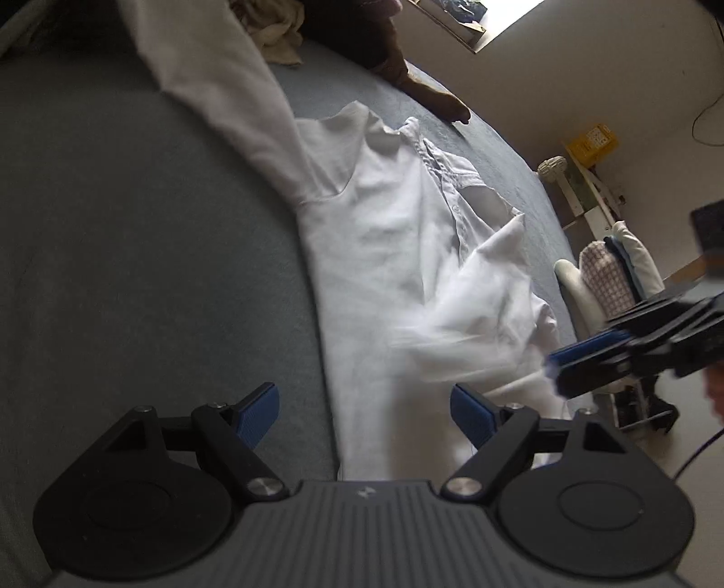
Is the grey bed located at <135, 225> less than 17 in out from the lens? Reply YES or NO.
YES.
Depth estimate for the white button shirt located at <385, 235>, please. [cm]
Approx. 31.0 cm.
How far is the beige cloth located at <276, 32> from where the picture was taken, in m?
Approx. 0.337 m.
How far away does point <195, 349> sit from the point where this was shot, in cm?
Approx. 17.5 cm.
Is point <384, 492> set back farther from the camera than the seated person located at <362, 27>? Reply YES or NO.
NO.
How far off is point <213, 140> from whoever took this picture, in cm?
Approx. 23.6 cm.
